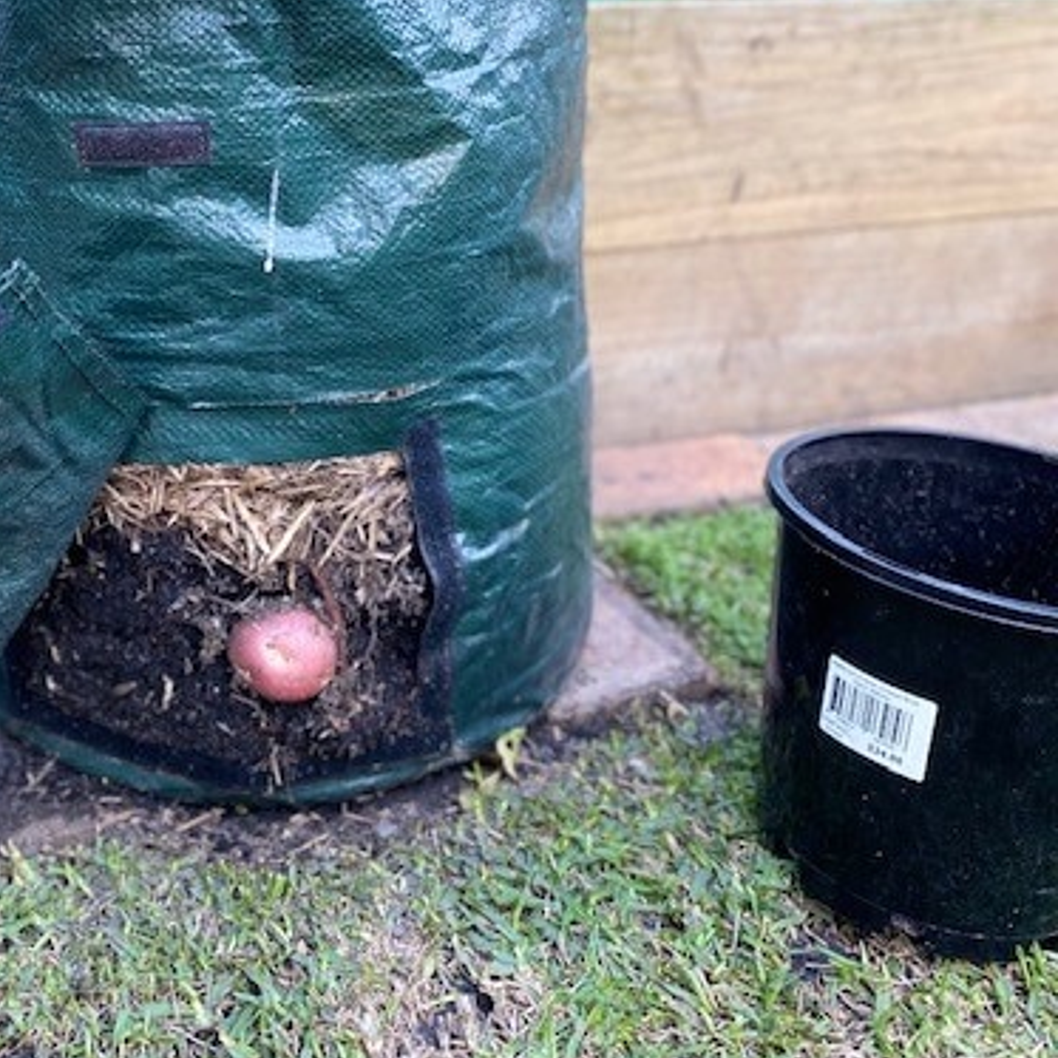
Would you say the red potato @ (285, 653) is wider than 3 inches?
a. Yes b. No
b
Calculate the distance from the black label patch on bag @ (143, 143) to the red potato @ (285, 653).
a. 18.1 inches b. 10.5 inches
b
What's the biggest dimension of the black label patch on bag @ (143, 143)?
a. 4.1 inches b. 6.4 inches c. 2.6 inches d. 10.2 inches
c
